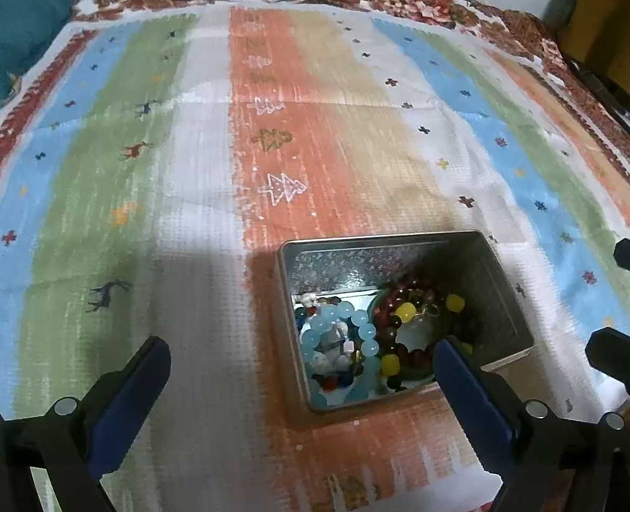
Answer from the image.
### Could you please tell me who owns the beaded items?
Sorry, the photo can't show that.

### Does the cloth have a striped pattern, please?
Yes, it does.

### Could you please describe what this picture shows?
A metal tin holding colourful beads sits on a striped cloth with small printed figures, with dark gripper fingers visible at the edges.

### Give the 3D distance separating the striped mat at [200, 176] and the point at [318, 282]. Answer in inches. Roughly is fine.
6

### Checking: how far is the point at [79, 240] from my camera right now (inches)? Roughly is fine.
9

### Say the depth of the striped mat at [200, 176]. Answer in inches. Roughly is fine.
11

